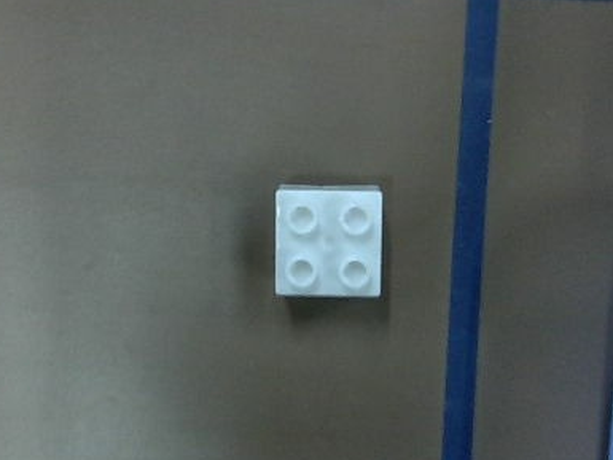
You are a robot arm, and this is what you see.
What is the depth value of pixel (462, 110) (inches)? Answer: 9.3 in
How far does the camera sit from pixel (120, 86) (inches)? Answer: 9.4 in
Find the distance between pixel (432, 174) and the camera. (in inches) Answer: 9.5 in
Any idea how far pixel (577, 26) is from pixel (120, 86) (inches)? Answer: 5.8 in
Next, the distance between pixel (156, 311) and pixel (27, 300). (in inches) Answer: 1.7 in
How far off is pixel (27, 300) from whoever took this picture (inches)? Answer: 9.8 in
